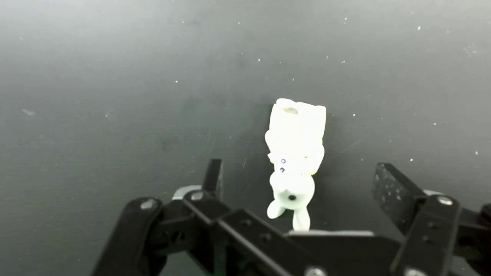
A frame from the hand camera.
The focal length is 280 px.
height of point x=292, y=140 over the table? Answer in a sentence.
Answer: Relative to the table, the height of point x=292, y=140 is 1.7 centimetres.
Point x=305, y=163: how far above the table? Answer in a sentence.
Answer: Relative to the table, the height of point x=305, y=163 is 2.1 centimetres.
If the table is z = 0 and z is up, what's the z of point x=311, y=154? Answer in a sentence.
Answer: Point x=311, y=154 is 2.0 centimetres above the table.
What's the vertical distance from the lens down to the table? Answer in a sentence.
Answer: The camera is 22.0 centimetres above the table.
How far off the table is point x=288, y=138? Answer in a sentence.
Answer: Point x=288, y=138 is 1.6 centimetres above the table.
